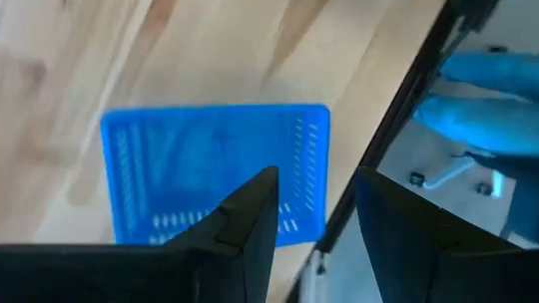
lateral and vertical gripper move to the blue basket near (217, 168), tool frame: Left 7.8 cm, down 7.6 cm.
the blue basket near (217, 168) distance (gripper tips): 19.1 cm.
